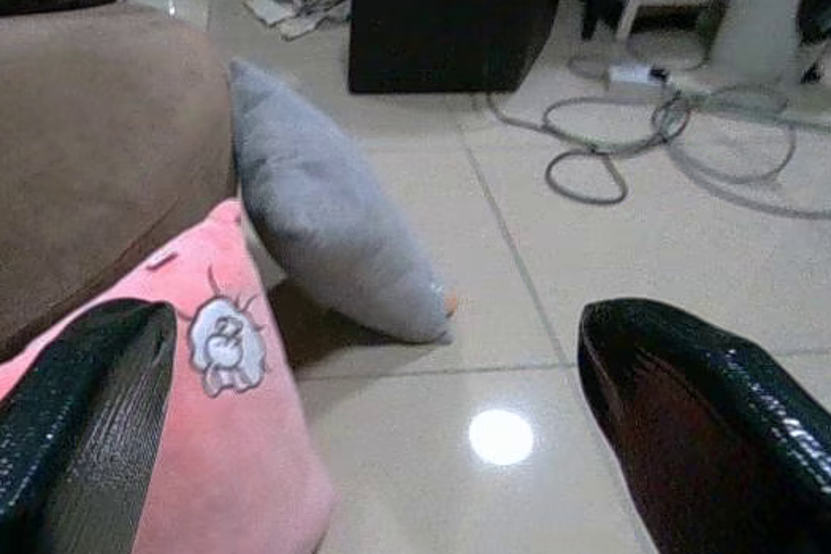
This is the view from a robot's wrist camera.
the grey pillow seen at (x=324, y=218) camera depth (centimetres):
64.0
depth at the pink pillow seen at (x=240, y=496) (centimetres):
51.4
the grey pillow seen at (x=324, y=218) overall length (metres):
0.405
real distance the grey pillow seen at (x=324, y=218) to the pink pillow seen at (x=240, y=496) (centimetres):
27.1
